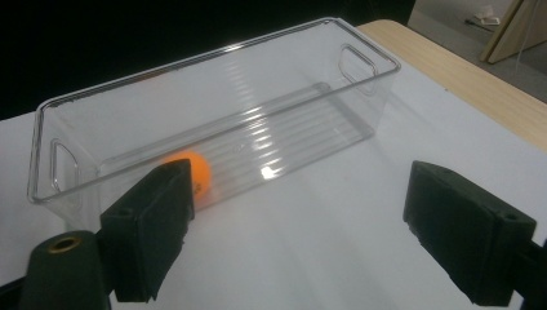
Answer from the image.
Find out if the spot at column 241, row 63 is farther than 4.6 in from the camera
yes
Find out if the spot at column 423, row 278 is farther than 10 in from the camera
no
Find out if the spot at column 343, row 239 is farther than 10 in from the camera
no
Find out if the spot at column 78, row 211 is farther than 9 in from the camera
no
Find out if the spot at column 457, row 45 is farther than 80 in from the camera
no
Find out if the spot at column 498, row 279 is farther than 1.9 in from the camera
yes
